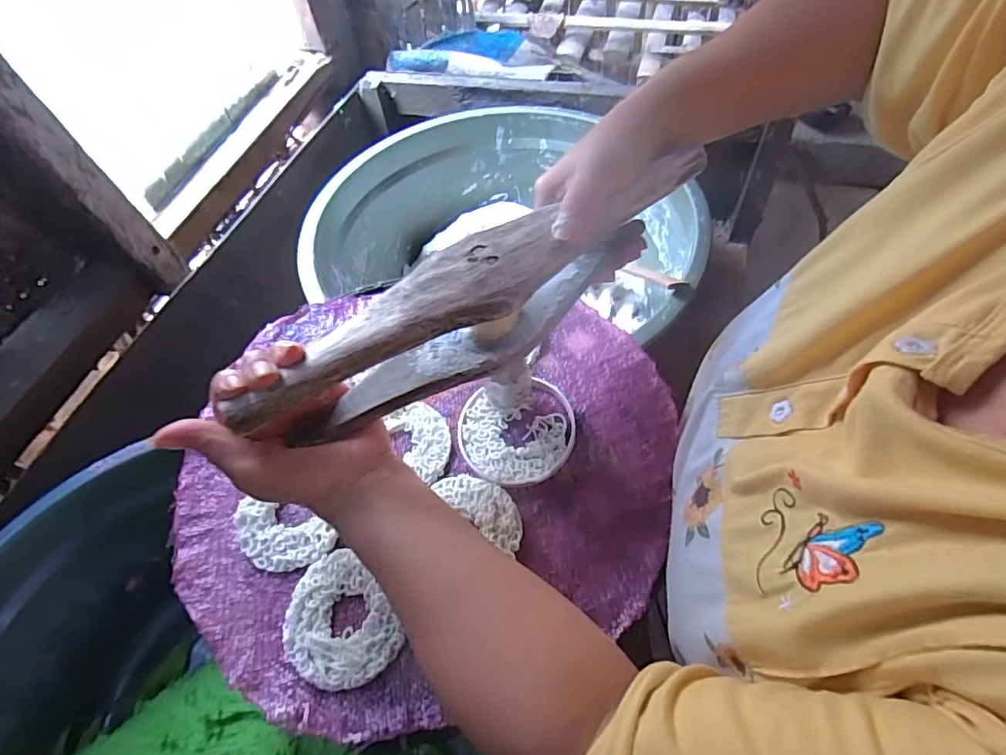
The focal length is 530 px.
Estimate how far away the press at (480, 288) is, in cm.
31.7
